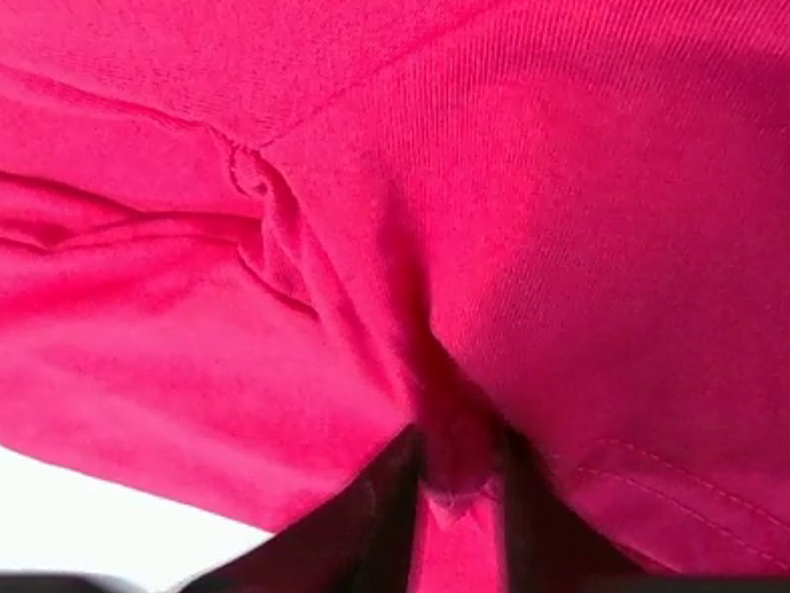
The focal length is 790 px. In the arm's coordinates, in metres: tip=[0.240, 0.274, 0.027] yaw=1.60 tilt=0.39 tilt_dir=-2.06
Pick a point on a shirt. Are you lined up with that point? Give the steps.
Shirt: at (634, 167)
Where the gripper would land: (459, 443)
Gap right in the picture ~ 0.026 m
Gap up in the picture ~ 0.061 m
Picture right, in the arm's axes = (cos(yaw), sin(yaw)) = (cos(1.60), sin(1.60)) = (-0.029, 1.000)
Picture up, in the arm's axes = (-sin(yaw), cos(yaw)) = (-1.000, -0.029)
Move = gap right * picture right + gap up * picture up = 0.026 * (-0.029, 1.000) + 0.061 * (-1.000, -0.029) = (-0.062, 0.024) m
Goal = tip + move = (0.240, 0.274) + (-0.062, 0.024) = (0.178, 0.298) m
Distance to move = sqrt((-0.062)**2 + 0.024**2) = 0.066 m
Lined up (within 0.02 m)? 0.066 >= 0.02, so no
